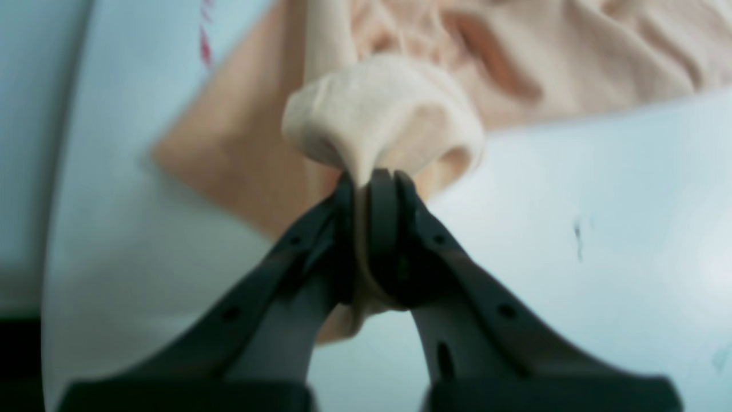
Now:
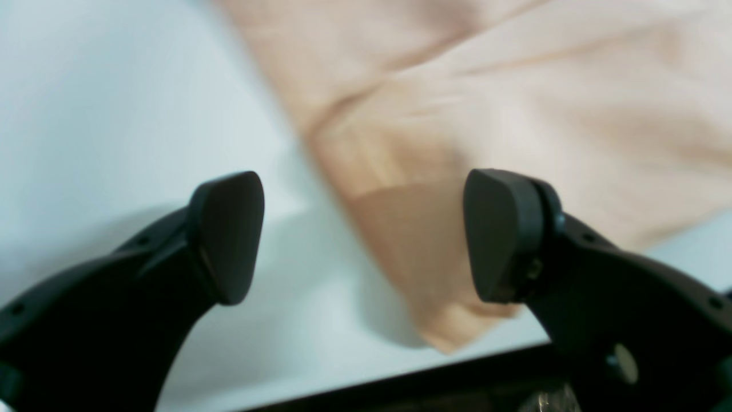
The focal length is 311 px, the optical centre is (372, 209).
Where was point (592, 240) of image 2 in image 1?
on the gripper
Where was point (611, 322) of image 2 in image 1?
on the gripper
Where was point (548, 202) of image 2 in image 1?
on the gripper
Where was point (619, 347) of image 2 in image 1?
on the gripper
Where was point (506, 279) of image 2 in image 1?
on the gripper
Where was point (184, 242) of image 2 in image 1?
on the gripper
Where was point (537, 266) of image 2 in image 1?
on the gripper
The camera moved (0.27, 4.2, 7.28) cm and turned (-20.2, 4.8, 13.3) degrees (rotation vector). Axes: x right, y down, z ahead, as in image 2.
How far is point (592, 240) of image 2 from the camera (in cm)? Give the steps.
Same point in image 1: it moves with the camera, so can't triangulate
Estimated depth ≈ 7.0 cm
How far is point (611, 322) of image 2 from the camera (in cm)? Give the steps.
Same point in image 1: it moves with the camera, so can't triangulate
Estimated depth ≈ 6.0 cm
